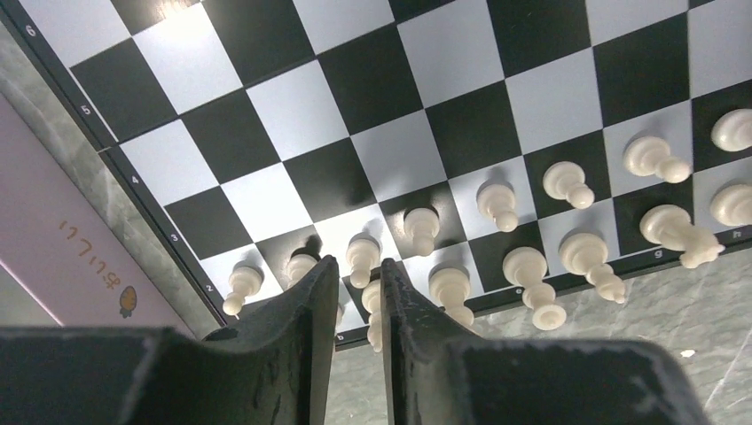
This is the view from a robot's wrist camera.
At its longest, the pawn at (x=565, y=186) measures roughly 2.2 cm.
Measured from the camera, the chessboard is 15.5 cm away.
The width of the pawn at (x=565, y=186) is 1.5 cm.
